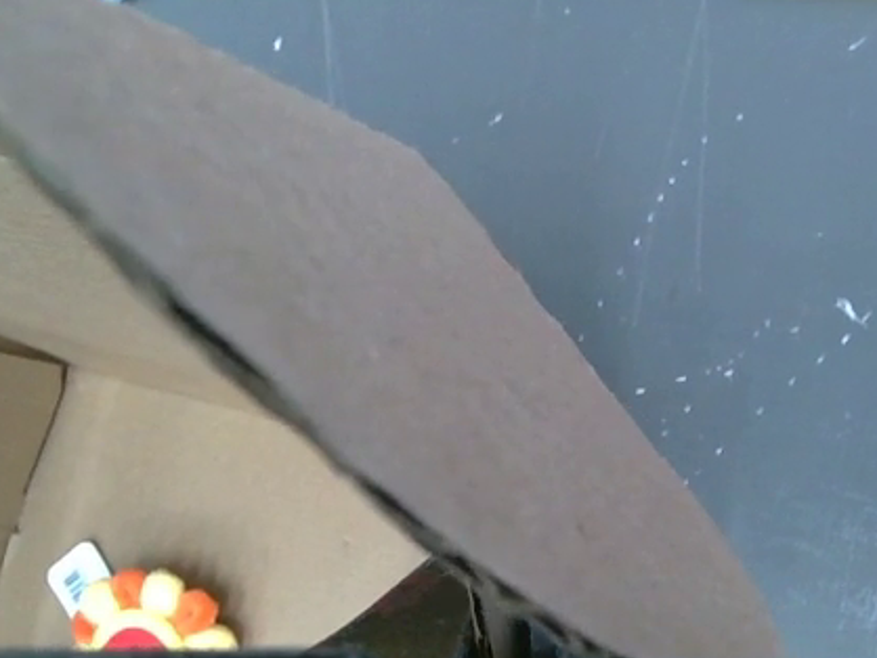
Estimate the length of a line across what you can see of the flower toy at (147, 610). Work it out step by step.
True size ≈ 5.6 cm
Opposite edges: (78, 610), (217, 610)
Size in pixels = 217 - 78 = 139 px
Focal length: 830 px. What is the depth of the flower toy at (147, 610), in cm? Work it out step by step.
Distance from the camera = focal length * true size / size in pixels = 830 * 5.6 / 139 = 33.4 cm
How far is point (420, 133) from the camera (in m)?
0.35
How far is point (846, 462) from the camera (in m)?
0.29
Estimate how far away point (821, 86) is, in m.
0.32
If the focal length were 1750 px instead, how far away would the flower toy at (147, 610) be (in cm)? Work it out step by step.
Distance from the camera = focal length * true size / size in pixels = 1750 * 5.6 / 139 = 70.5 cm
